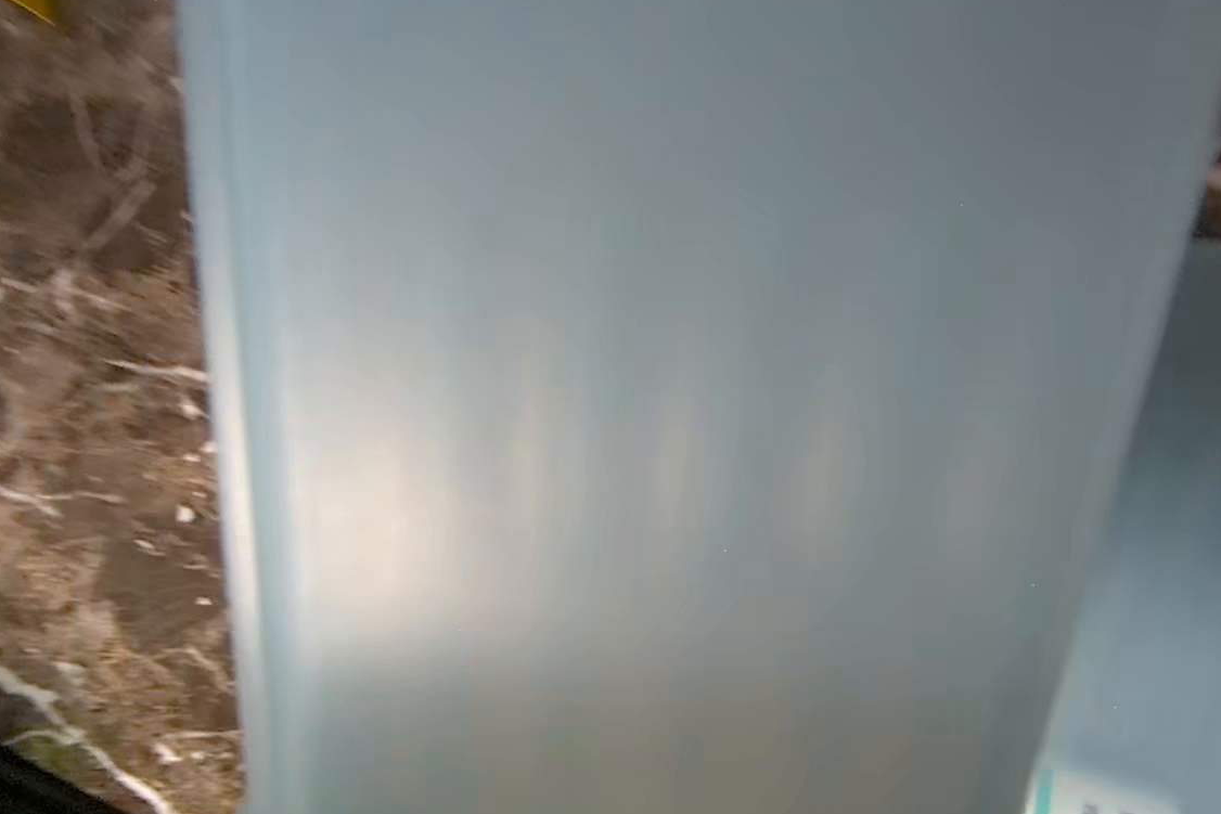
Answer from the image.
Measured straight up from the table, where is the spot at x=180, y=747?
approx. 0.0 centimeters
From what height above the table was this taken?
approx. 26.1 centimeters
